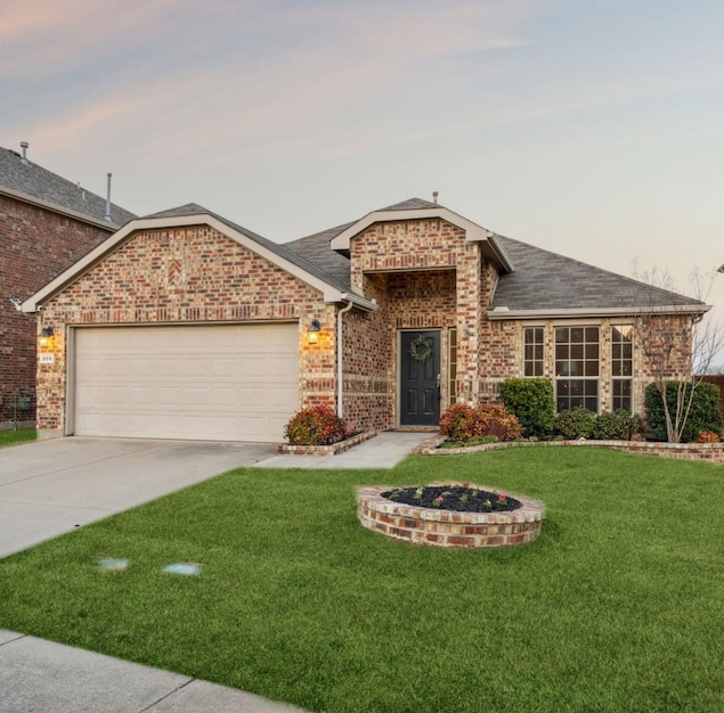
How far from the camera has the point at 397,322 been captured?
1499 centimetres

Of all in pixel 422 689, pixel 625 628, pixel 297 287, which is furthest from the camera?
pixel 297 287

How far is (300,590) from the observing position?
450cm

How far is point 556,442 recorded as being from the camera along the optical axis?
11.8 metres

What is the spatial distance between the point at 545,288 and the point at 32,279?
45.2ft

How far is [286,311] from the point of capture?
1194 cm

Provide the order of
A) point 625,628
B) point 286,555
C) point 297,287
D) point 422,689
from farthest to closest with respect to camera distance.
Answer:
point 297,287
point 286,555
point 625,628
point 422,689

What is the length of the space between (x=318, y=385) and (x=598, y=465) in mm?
5035

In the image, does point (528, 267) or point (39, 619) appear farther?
point (528, 267)

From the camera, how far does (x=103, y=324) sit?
13.0 meters

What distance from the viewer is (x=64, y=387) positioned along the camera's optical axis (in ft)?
42.9

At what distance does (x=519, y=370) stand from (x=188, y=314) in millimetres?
7437

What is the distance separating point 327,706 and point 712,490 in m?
6.68

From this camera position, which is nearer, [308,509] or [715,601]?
[715,601]

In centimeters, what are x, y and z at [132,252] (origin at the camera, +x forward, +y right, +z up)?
(1282, -470, 214)

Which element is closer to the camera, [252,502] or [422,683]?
[422,683]

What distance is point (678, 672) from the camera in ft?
11.0

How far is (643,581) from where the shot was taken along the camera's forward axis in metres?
4.69

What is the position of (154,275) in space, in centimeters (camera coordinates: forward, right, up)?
(1268, -421, 166)

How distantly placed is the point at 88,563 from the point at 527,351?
37.0 ft

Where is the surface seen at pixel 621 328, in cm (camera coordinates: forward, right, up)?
(1401, 583, 63)

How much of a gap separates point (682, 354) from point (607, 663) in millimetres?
11663

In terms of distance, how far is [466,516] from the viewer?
5.41 m
